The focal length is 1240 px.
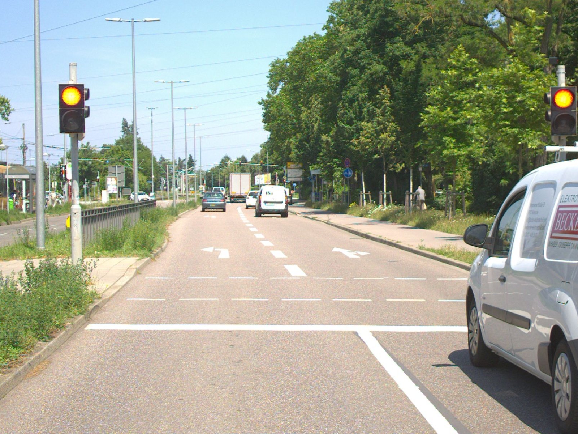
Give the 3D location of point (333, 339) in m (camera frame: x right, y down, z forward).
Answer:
(0.45, 1.24, 12.67)

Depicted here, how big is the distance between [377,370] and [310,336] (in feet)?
7.76

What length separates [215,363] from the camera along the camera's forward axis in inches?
425

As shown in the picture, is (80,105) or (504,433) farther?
(80,105)

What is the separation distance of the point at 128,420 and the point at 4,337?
2654 mm

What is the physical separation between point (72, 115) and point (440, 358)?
28.8ft

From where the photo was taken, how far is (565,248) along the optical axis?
809cm

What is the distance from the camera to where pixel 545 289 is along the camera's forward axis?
8273 mm

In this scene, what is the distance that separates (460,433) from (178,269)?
15.4 m

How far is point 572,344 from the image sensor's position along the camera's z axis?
26.2 feet

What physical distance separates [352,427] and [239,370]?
2524 mm

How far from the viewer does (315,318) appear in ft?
47.8

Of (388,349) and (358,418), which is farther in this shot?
(388,349)

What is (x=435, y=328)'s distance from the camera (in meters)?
13.7

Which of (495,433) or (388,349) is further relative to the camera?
(388,349)

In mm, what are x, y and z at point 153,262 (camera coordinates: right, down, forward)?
(-2584, 857, 23533)

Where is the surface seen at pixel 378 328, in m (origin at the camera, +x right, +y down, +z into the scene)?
(0.99, 1.22, 13.71)

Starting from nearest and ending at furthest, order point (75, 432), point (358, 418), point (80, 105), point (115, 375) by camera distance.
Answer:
point (75, 432)
point (358, 418)
point (115, 375)
point (80, 105)

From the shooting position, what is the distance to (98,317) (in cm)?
1416

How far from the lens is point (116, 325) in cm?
1366

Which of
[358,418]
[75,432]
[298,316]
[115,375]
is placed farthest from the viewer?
[298,316]

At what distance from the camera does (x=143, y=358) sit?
1106 cm

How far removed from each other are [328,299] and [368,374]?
690cm
